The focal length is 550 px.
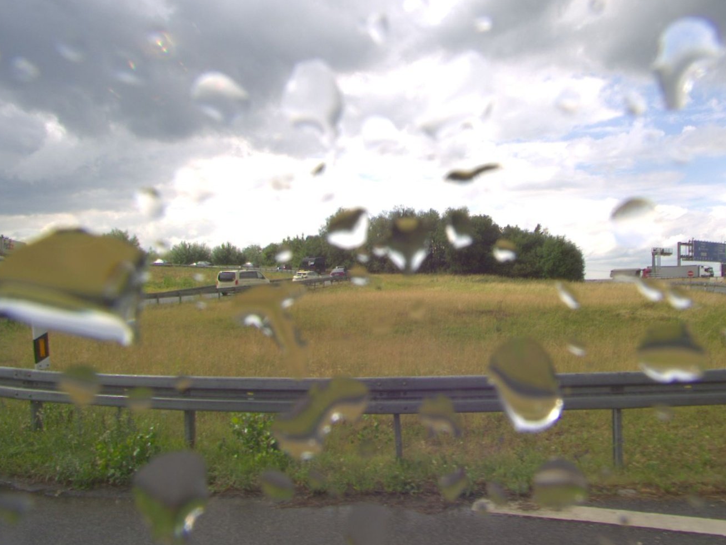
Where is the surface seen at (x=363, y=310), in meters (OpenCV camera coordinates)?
(0.08, 2.03, 30.05)

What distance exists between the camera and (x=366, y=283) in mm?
62052

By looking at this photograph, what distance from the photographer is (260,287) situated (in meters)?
42.4

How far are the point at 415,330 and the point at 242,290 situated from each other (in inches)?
740

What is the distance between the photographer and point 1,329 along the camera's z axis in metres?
19.4

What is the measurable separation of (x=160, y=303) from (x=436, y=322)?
50.9 feet

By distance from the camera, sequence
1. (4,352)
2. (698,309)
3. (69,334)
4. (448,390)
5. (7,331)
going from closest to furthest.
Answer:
(448,390)
(4,352)
(69,334)
(7,331)
(698,309)

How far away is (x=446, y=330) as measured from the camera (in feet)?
79.4

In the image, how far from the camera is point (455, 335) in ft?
75.3

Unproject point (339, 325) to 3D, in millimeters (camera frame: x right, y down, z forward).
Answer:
(-1082, 2417, 25821)

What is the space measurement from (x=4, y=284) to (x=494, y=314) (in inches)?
901

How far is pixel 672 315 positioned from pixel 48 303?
28.5 meters

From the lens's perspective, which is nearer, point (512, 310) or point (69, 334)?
point (69, 334)

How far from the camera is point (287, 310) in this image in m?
29.4

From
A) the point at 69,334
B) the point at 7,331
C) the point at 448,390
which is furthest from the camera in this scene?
the point at 7,331

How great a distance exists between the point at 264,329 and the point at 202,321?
123 inches

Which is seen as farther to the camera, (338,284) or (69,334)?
(338,284)

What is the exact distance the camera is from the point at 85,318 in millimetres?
22264

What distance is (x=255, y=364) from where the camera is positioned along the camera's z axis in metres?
12.8

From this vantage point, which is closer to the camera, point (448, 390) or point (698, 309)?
point (448, 390)

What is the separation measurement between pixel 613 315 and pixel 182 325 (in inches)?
795

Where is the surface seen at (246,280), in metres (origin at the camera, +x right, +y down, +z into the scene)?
(-8.85, 0.60, 42.97)

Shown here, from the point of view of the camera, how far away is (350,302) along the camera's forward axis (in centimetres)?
3364
